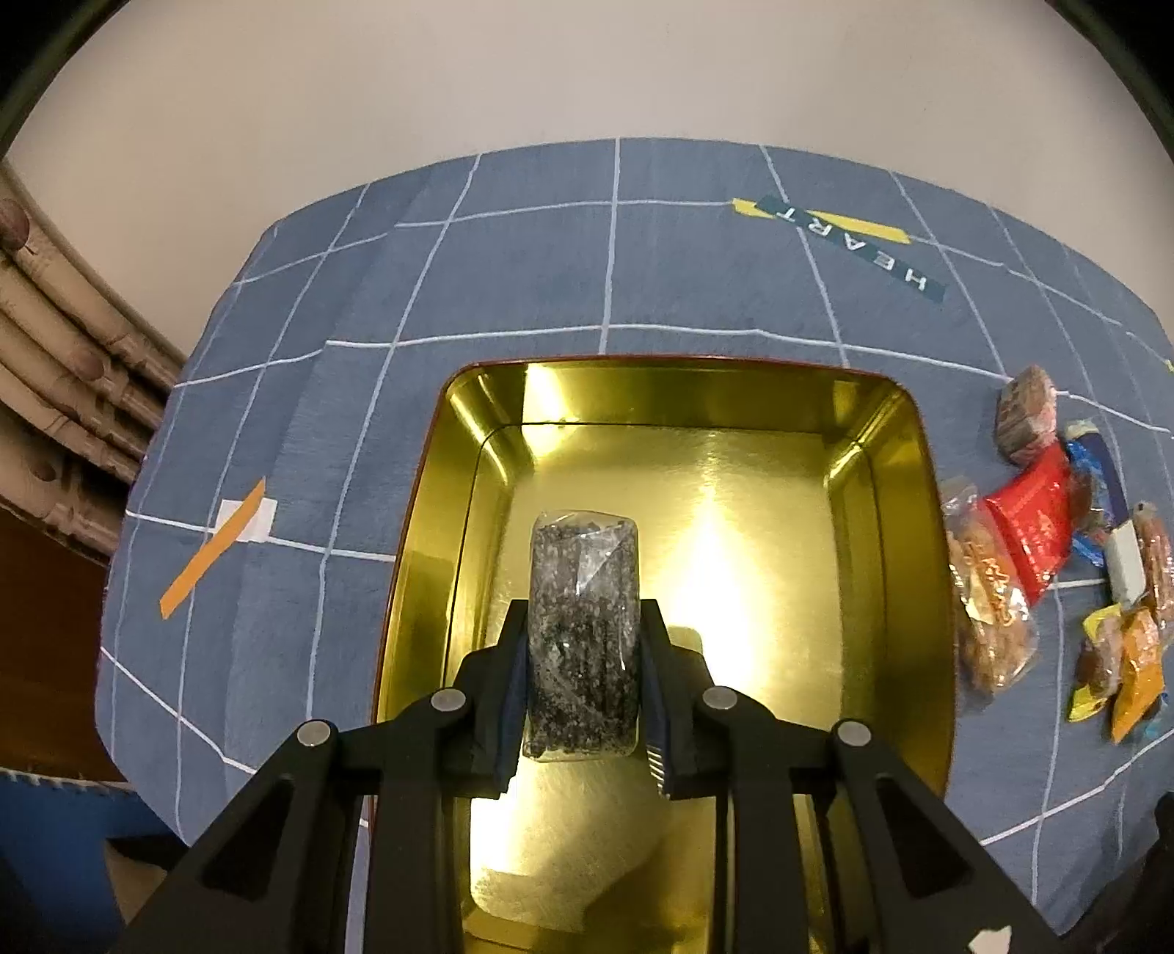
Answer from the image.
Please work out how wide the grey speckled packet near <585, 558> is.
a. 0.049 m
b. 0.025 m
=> b. 0.025 m
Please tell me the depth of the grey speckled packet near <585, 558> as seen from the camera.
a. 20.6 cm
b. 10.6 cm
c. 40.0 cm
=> b. 10.6 cm
